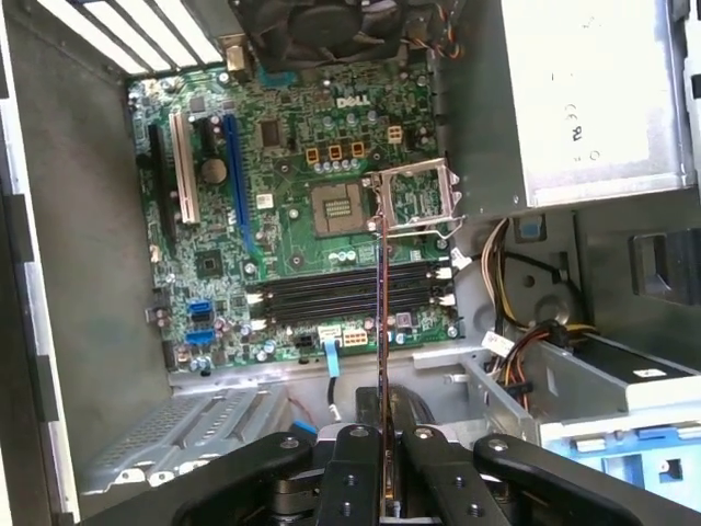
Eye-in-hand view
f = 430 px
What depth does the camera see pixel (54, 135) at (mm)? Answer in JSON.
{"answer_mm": 263}

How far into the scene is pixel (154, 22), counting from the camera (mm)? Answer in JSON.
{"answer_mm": 278}

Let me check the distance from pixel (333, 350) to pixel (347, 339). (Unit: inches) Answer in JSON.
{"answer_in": 0.6}

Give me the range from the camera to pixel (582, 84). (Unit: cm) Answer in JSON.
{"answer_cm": 20.5}

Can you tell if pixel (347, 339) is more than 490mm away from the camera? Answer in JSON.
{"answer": false}

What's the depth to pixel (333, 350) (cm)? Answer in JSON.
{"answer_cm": 33.6}

